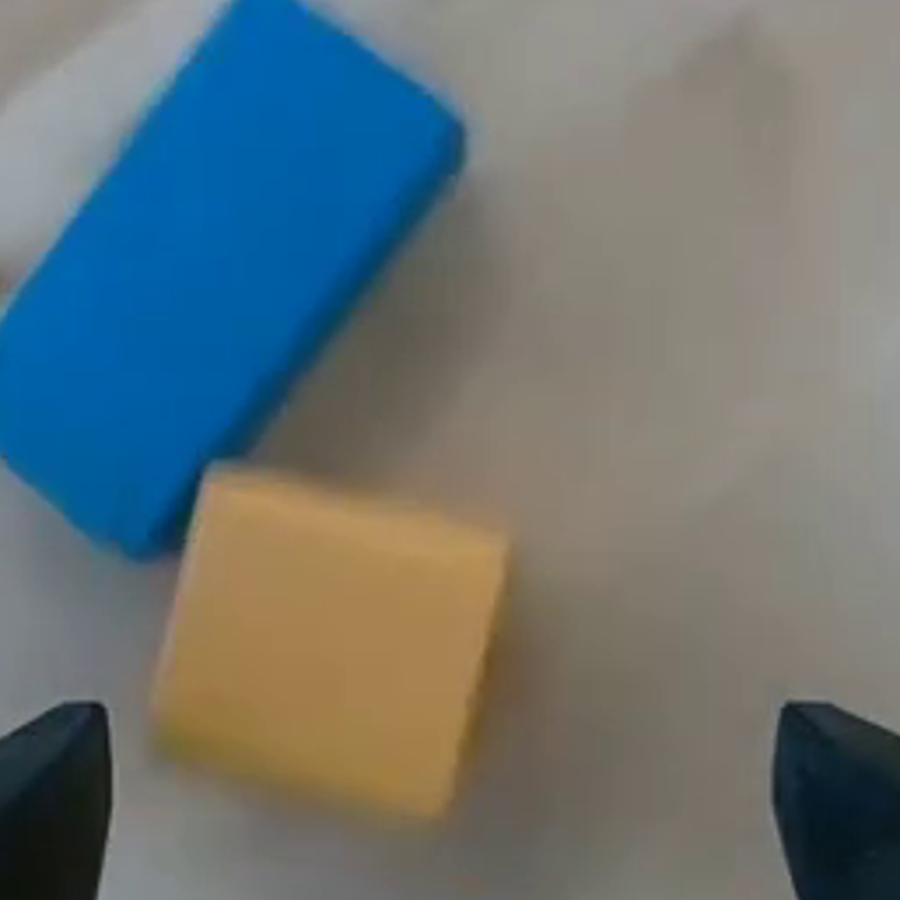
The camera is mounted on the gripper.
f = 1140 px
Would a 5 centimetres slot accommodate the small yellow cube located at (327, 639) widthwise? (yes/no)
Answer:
Yes.
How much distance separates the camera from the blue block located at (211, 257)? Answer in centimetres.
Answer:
12.0
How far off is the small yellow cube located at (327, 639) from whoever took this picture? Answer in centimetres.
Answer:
10.9
